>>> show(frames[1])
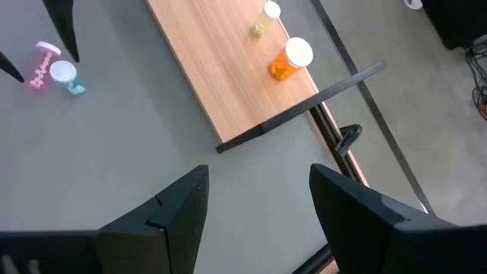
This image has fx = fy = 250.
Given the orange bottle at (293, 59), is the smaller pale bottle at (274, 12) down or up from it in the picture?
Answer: up
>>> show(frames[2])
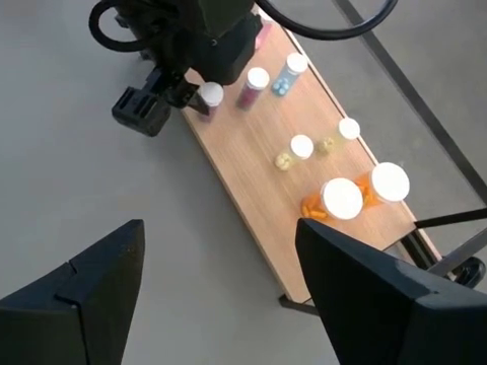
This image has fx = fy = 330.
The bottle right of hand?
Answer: yep
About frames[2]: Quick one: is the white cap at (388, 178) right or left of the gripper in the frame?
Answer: right
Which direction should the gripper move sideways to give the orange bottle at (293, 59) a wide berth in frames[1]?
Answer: left
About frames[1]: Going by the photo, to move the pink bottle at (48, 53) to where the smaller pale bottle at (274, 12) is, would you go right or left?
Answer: right
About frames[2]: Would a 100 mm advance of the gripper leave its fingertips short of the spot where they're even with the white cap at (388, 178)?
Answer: yep
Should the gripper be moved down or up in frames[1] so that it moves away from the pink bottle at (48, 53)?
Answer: down
